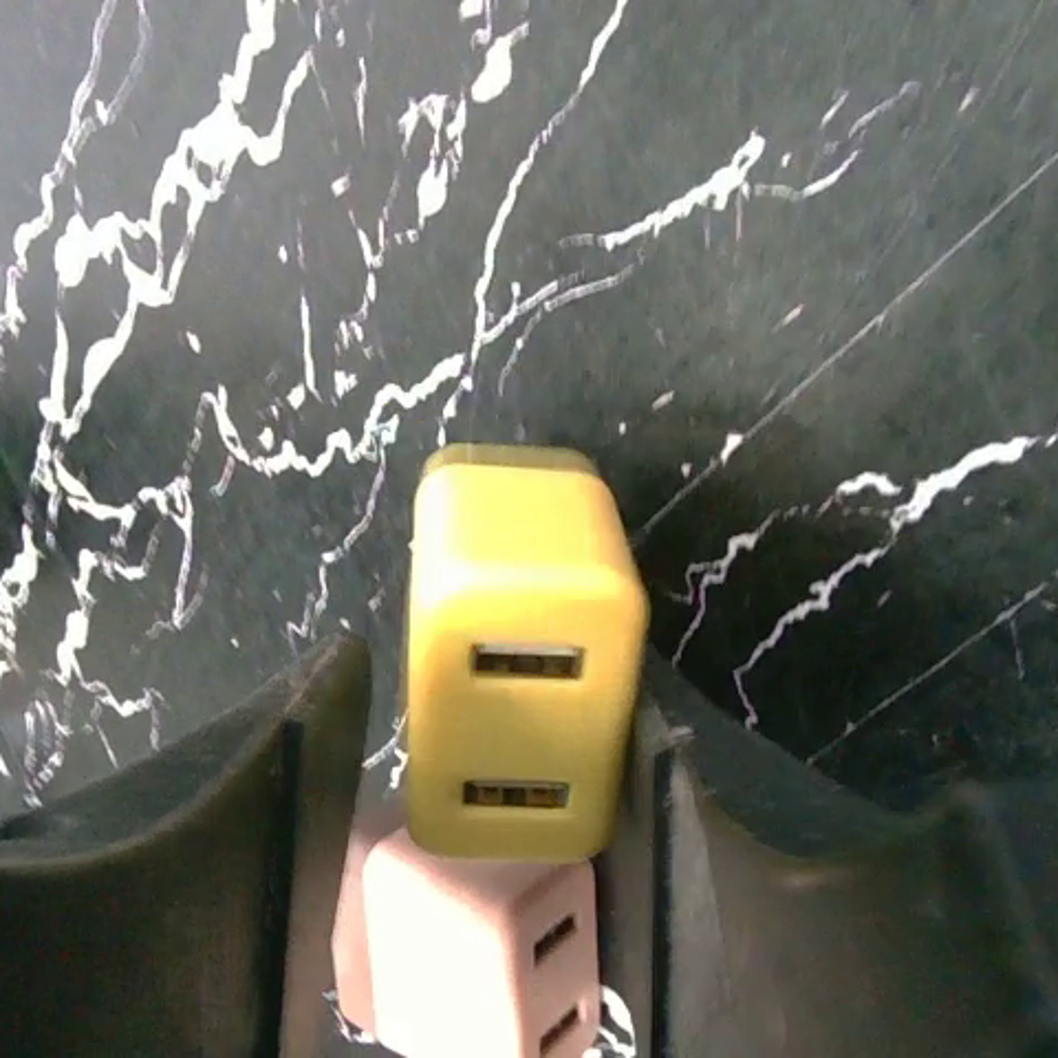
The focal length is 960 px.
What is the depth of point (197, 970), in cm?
9.2
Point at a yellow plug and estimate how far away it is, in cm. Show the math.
Position in the image: (527, 600)
Endpoints: (408, 647), (639, 659)
Span in the image = √((639 − 408)² + (659 − 647)²) = 231 px
Physical span ≈ 2.8 cm
Distance = focal length × physical span ÷ span in the image = 960 × 2.8 ÷ 231 = 11.6 cm
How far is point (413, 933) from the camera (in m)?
0.162
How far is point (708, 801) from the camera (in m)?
0.099
